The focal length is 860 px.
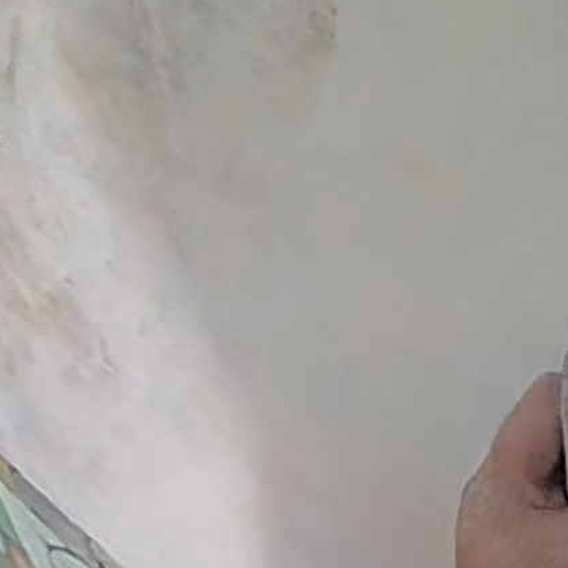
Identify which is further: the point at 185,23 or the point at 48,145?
the point at 48,145

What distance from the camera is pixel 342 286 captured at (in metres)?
0.369

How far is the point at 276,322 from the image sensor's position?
43.0 centimetres

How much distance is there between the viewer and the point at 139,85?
1.274 feet

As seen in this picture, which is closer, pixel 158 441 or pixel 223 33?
pixel 223 33

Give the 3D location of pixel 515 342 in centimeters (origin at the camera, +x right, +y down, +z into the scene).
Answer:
(8.2, 2.1, 30.3)

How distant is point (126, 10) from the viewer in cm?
36.1

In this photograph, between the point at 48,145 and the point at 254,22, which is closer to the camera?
the point at 254,22

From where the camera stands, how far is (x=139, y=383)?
610 millimetres

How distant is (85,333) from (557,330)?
1.389 ft

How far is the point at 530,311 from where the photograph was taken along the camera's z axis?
29.3 centimetres

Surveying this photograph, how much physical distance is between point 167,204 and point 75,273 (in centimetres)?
18.7

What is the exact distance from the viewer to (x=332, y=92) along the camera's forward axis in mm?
309

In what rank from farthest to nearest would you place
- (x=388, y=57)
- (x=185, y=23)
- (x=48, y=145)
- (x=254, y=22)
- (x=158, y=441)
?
(x=158, y=441)
(x=48, y=145)
(x=185, y=23)
(x=254, y=22)
(x=388, y=57)

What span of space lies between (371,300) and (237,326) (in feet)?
0.382

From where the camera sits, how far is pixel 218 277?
445 millimetres

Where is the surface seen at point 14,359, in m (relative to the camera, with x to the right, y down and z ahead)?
(-0.230, 0.059, 0.807)

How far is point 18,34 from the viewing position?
0.438m

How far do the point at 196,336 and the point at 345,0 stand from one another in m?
0.265

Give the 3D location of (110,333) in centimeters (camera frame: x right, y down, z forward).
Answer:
(-11.4, 3.0, 61.1)

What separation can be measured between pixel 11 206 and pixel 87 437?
0.259 metres

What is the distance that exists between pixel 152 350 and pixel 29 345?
9.11 inches

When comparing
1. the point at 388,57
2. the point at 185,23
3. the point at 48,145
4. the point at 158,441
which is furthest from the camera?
the point at 158,441
